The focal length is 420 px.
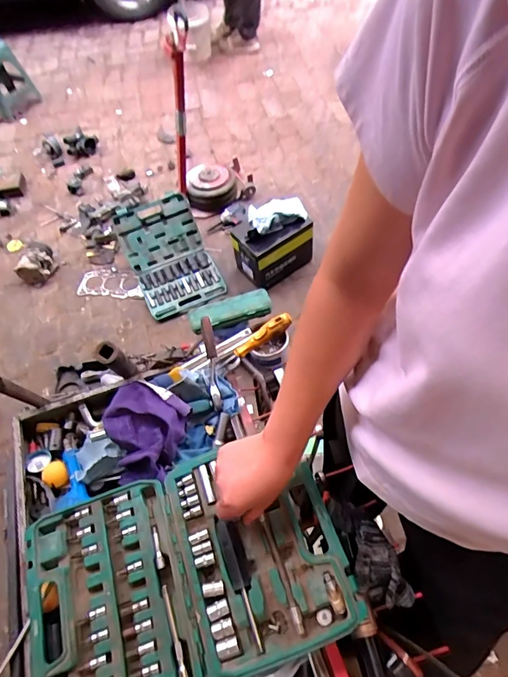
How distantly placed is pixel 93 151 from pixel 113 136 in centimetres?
12.5

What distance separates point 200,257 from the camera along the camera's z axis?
1694 mm

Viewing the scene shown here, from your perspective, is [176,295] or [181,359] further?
[176,295]

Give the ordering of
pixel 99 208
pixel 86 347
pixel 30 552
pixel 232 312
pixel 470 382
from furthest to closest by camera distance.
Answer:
pixel 99 208 → pixel 86 347 → pixel 232 312 → pixel 30 552 → pixel 470 382

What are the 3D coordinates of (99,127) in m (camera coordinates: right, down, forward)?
(-0.770, -1.056, 2.104)

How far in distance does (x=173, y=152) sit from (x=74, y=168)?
0.478 meters

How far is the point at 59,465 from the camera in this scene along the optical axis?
0.643m

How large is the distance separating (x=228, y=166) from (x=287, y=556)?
72.48 inches

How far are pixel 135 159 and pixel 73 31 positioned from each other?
0.667 m

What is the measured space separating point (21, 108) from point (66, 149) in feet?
1.251

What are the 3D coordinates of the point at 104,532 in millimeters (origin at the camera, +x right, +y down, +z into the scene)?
(-197, 256, 557)

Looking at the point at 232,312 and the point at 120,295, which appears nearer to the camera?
the point at 232,312

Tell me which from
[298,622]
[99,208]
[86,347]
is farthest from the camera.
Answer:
[99,208]

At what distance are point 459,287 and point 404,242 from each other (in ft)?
0.390

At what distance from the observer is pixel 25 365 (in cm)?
144.5

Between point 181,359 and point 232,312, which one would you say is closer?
point 181,359

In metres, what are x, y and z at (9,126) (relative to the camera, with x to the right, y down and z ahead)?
(-1.136, -0.987, 1.956)

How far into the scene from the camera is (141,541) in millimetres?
544

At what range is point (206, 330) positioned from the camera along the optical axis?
665 millimetres

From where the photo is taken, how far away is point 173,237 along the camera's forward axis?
166.7 cm

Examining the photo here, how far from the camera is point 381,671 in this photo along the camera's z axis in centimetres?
48.2

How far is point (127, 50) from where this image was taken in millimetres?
2220

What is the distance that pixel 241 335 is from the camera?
71.6cm
